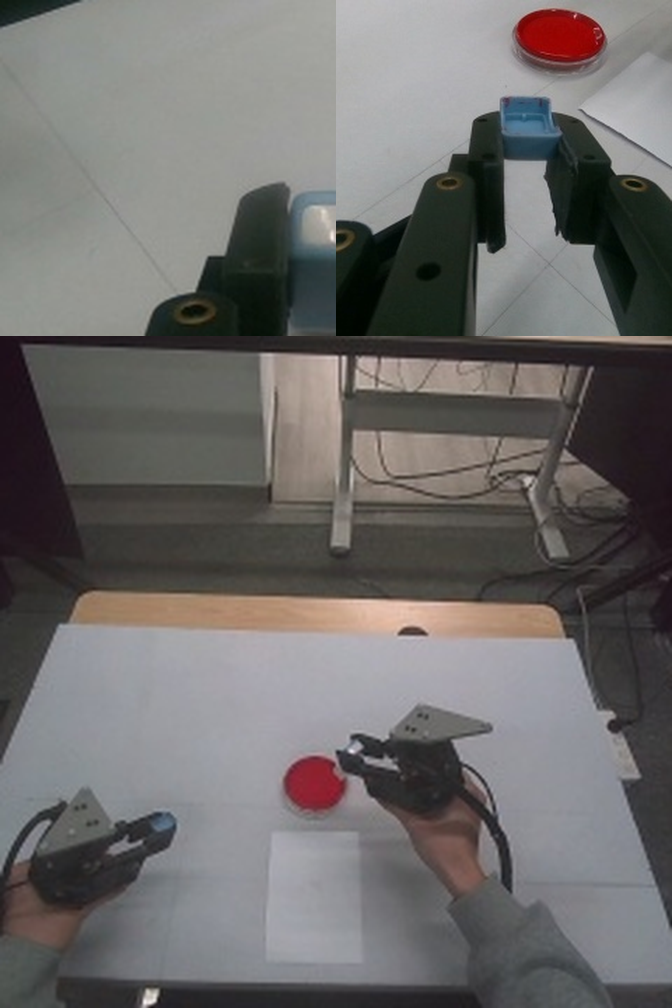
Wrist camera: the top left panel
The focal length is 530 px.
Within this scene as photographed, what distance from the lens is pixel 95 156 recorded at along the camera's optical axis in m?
0.327

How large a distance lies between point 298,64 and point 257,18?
79mm

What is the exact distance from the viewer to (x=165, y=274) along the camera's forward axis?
24.7 centimetres

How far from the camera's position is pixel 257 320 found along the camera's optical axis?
72 mm

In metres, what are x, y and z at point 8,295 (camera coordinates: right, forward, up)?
(-0.070, 0.261, -0.059)

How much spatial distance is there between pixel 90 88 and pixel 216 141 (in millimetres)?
115

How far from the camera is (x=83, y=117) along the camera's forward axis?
0.361 meters

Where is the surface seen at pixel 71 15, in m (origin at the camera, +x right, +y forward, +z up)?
(-0.076, 0.483, 0.127)

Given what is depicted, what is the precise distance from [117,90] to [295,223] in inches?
11.94

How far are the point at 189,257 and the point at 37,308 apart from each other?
0.070 metres

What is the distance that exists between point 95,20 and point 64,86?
0.319 ft

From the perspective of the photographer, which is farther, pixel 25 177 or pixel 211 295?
pixel 25 177

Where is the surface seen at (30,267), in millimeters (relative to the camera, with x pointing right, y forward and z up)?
(-63, 271, -48)

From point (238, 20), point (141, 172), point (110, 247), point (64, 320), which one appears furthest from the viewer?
point (238, 20)

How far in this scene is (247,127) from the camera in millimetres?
317

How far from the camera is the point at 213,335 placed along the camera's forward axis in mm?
65

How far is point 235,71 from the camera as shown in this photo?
0.366 metres

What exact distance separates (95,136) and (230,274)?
276 mm

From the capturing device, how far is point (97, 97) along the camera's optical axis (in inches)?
14.80

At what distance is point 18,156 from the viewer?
0.344m

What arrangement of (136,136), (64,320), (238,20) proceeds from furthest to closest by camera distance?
1. (238,20)
2. (136,136)
3. (64,320)

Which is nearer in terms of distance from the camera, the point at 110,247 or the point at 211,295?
the point at 211,295

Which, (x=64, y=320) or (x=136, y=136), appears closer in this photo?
(x=64, y=320)
